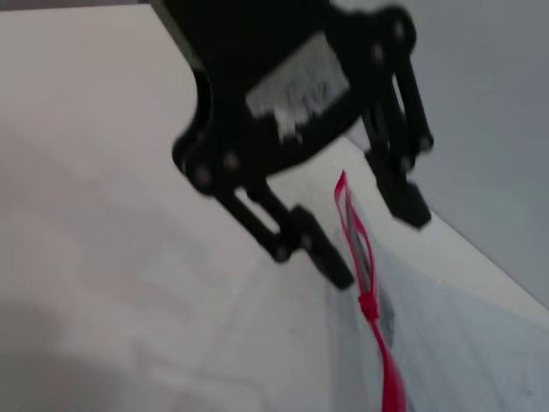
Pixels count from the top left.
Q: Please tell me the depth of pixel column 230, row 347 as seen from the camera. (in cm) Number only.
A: 34.8
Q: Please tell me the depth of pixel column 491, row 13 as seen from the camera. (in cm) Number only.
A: 41.7
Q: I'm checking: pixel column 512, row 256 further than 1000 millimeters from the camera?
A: No.
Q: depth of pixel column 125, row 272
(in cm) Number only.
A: 37.7
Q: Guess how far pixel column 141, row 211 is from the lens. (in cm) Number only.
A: 42.6
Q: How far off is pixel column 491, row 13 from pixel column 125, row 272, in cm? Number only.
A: 34.7
